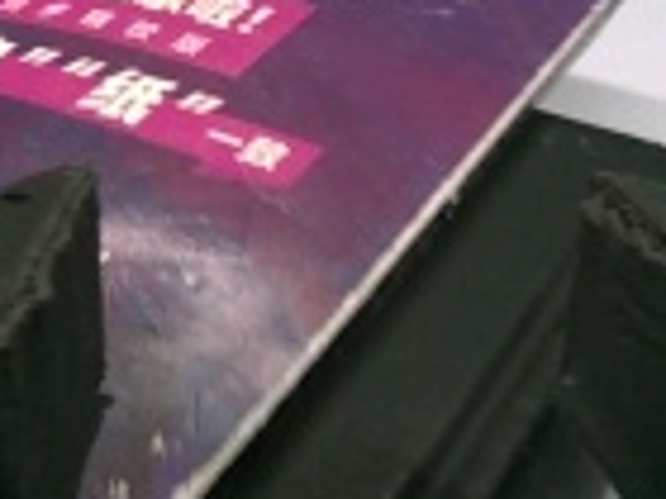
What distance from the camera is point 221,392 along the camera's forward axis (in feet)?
0.435

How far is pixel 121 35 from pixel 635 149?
3.61 inches

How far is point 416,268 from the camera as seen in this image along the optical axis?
0.497 ft

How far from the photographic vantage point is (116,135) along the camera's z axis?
168 millimetres

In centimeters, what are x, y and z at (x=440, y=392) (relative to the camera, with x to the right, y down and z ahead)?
(1.4, 1.8, 13.6)

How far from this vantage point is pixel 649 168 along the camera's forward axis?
6.29 inches

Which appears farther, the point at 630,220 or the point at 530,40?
the point at 530,40

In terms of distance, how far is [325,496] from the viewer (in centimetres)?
12.7

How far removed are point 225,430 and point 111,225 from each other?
4.1 cm

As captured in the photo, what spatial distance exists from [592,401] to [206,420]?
0.171 feet

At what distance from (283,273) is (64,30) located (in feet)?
0.250

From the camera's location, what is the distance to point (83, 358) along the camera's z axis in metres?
0.094

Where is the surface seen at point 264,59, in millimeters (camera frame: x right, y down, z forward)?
(-12, -33, 179)

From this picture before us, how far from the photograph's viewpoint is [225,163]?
0.161 meters

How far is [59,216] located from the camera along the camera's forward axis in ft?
0.301

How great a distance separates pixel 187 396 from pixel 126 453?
11 millimetres

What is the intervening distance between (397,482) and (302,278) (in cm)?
3.2

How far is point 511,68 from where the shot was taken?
17.3 centimetres

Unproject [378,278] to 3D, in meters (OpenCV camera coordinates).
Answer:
(0.006, 0.004, 0.145)
